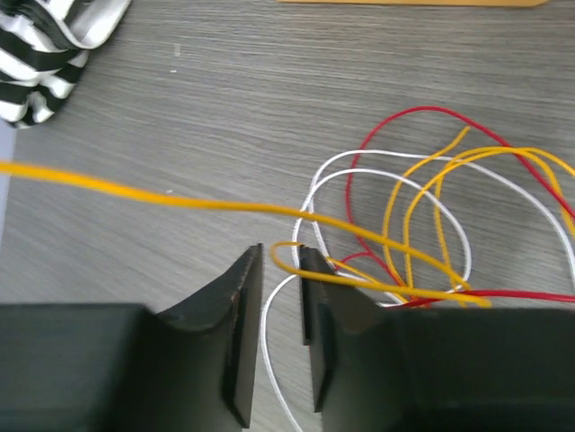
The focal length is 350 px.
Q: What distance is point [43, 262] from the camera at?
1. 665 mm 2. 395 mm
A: 2
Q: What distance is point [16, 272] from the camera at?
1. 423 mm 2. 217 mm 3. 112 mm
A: 1
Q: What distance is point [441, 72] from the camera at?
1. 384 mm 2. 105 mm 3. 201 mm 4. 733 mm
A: 3
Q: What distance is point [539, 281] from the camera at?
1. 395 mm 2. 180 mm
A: 2
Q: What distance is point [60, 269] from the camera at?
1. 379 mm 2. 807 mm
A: 1
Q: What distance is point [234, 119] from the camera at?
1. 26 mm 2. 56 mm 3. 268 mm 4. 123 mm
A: 3
